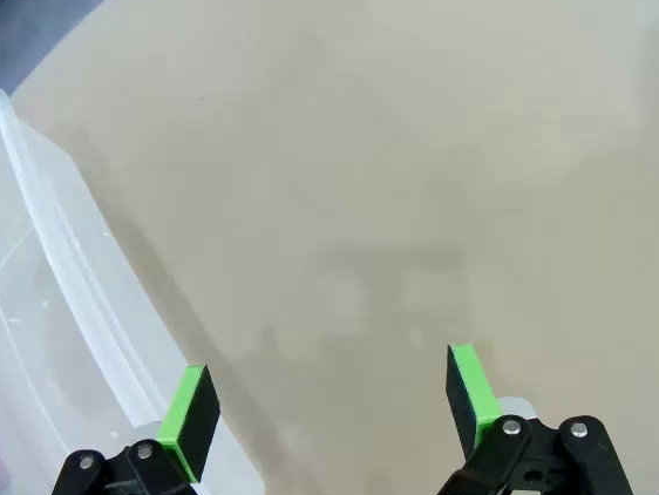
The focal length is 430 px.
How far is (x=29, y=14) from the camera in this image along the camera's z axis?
48.17 inches

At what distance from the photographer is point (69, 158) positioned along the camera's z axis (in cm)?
27.7

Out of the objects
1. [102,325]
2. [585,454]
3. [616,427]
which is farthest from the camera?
[616,427]

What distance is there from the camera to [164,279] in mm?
263

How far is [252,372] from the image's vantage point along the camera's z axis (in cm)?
24.9

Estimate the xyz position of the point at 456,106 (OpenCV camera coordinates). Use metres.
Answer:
(0.081, -0.089, 0.250)

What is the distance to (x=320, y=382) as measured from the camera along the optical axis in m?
0.24

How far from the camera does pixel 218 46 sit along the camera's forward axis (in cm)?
27.8

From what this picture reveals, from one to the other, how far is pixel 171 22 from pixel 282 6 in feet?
0.30

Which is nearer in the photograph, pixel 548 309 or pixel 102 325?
pixel 102 325

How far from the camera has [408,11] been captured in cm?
26.2

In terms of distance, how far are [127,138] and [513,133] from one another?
10.43 inches

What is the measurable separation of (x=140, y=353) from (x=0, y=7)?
2.10m

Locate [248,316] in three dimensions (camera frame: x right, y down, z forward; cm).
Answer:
(-4.9, 4.2, 25.4)

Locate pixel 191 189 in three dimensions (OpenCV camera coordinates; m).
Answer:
(-0.090, -0.038, 0.268)

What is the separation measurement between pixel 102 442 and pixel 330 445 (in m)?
0.17

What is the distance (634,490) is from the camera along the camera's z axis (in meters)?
0.21

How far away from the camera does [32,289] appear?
0.28m

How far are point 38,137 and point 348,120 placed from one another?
20.4 cm

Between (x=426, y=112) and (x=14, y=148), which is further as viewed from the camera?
(x=426, y=112)

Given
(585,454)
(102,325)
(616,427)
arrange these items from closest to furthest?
(585,454) < (102,325) < (616,427)

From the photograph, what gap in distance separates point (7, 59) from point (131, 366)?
5.794 ft

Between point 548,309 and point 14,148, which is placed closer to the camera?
point 14,148
